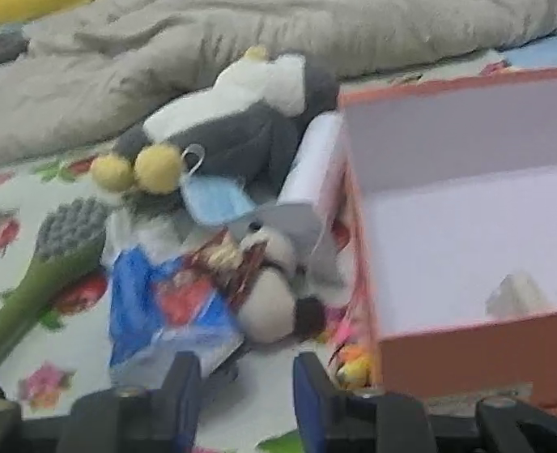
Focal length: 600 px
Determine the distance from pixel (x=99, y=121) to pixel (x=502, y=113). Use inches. 22.2 inches
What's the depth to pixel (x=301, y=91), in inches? 28.0 inches
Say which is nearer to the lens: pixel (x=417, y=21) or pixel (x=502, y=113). Pixel (x=502, y=113)
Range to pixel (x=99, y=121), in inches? 33.6 inches
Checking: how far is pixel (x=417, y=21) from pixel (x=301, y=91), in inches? 11.9 inches
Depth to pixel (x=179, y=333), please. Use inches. 16.9 inches
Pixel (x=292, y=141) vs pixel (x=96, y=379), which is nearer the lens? Pixel (x=96, y=379)
